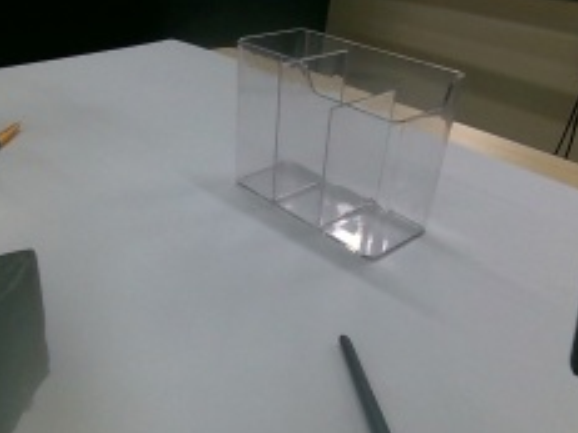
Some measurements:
narrower than 20 centimetres, the organizer at (344, 123)? Answer in JSON.
Answer: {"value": true}
Say the depth of the pen at (6, 136). In cm, please. Answer in JSON.
Answer: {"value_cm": 43.3}
